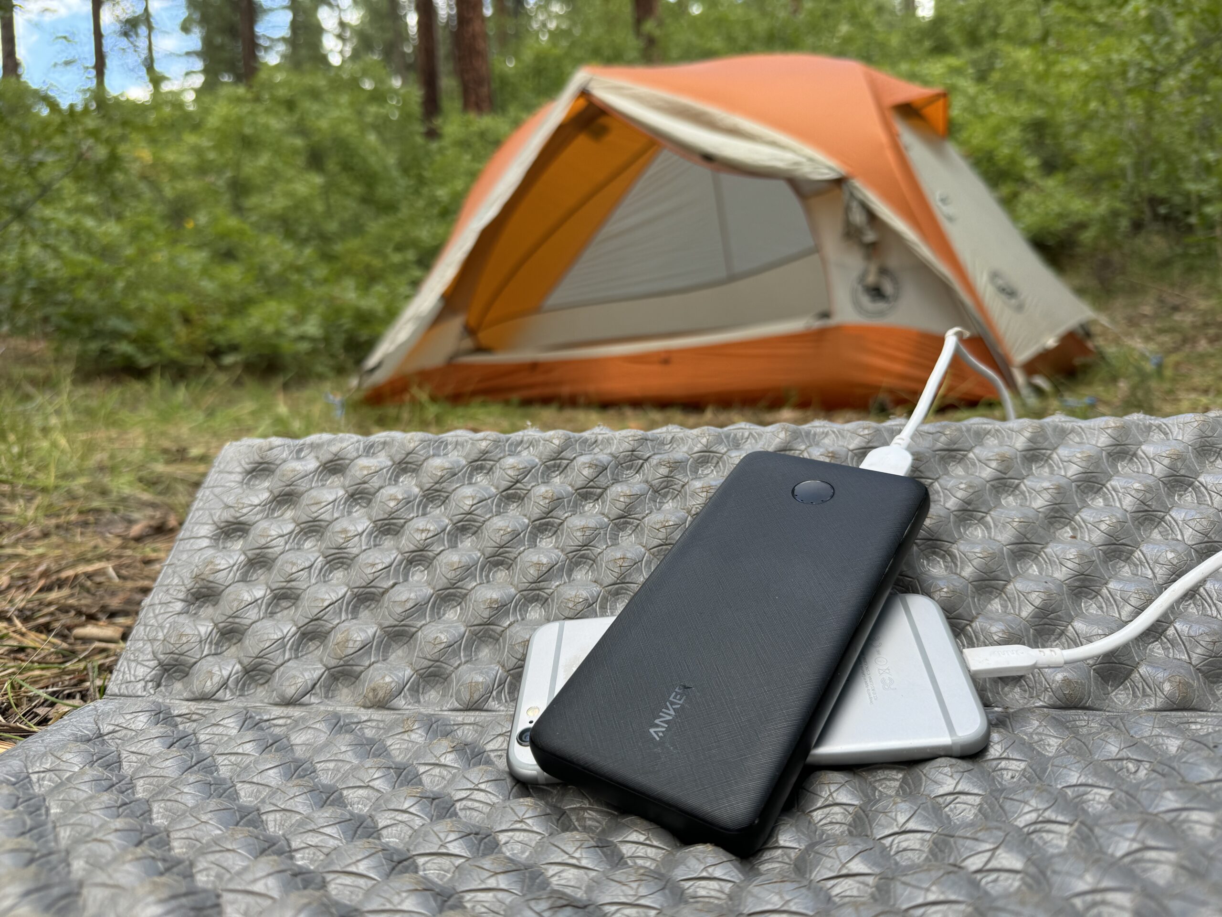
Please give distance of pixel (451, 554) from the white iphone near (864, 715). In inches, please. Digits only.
6.4
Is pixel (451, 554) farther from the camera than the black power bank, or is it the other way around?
pixel (451, 554)
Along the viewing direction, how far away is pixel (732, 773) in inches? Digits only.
10.6
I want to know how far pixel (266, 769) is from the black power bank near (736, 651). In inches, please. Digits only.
5.7
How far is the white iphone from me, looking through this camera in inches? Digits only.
11.4
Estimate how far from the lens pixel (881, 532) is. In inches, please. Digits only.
12.6
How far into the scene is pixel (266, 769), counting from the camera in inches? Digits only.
12.1
